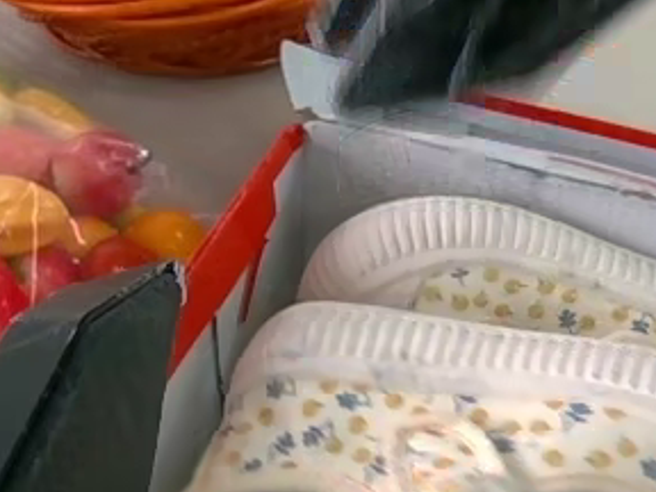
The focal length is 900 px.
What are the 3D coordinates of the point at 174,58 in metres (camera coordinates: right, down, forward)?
(-0.075, -0.092, 0.449)

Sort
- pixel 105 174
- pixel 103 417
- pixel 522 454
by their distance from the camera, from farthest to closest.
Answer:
pixel 105 174
pixel 522 454
pixel 103 417

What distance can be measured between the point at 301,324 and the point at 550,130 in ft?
0.358

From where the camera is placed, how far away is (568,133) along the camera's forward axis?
0.951ft

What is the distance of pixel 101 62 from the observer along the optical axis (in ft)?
1.514

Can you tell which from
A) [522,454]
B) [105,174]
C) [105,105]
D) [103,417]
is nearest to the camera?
[103,417]

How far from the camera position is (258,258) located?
28.4cm

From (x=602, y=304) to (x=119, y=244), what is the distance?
16.7cm

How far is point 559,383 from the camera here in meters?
0.212

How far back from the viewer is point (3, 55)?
460mm

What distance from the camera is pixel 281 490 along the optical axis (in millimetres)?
219

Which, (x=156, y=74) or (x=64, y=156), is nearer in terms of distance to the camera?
(x=64, y=156)

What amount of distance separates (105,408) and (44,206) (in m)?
0.250

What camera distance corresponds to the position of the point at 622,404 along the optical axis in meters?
0.206

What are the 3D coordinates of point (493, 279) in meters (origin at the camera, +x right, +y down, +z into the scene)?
(0.048, 0.010, 0.259)

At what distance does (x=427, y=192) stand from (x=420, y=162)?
1.0 cm

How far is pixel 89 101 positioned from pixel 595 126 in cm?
25.1

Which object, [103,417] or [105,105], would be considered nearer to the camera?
[103,417]

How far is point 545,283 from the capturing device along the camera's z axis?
257 millimetres

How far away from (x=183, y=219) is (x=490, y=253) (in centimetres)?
12.7

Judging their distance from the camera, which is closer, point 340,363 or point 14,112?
point 340,363

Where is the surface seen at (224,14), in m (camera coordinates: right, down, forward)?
(-0.046, -0.103, 0.406)

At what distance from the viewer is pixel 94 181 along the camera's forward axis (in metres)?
0.333
